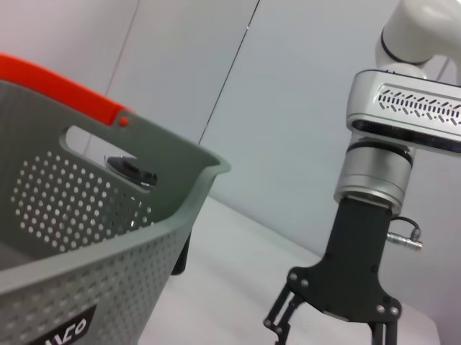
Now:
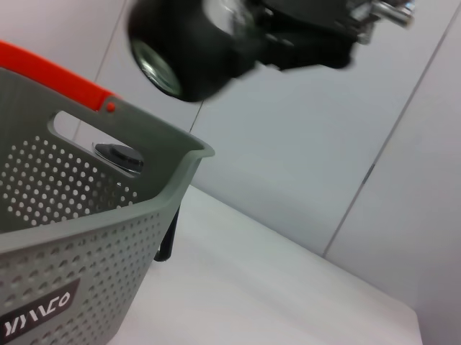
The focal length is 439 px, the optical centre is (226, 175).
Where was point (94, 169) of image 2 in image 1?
[107, 185]
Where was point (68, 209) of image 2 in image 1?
[81, 225]
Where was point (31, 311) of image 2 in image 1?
[47, 341]
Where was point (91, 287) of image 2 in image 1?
[108, 311]
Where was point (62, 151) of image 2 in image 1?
[74, 166]
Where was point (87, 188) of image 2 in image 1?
[100, 204]
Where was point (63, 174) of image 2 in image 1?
[75, 189]
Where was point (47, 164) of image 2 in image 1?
[59, 180]
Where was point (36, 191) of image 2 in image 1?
[49, 207]
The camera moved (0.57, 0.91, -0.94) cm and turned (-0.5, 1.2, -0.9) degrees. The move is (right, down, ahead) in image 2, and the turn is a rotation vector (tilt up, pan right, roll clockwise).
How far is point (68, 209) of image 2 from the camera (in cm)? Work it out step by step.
Same point in image 1: (81, 225)
Lens distortion: small
Corrected for the turn = (81, 225) rotated by (0.5, -1.2, 0.9) degrees = (70, 219)
Disparity in y = 219 − 209 = 10 px
Pixels from centre = 219 − 175 = 44 px
Depth = (focal length × move down − pixels from centre × move ahead) ÷ disparity = (439 × 0.91 − 44 × (-0.94)) ÷ 10 = (399.49 − (-41.36)) ÷ 10 = 440.85 ÷ 10 = 44.1 cm
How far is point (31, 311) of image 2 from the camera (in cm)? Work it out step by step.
Same point in image 1: (47, 341)
Lens distortion: small
Corrected for the turn = (47, 341) rotated by (0.5, -1.2, 0.9) degrees = (34, 335)
Disparity in y = 335 − 311 = 24 px
Pixels from centre = 335 − 175 = 160 px
Depth = (focal length × move down − pixels from centre × move ahead) ÷ disparity = (439 × 0.91 − 160 × (-0.94)) ÷ 24 = (399.49 − (-150.4)) ÷ 24 = 549.89 ÷ 24 = 22.9 cm
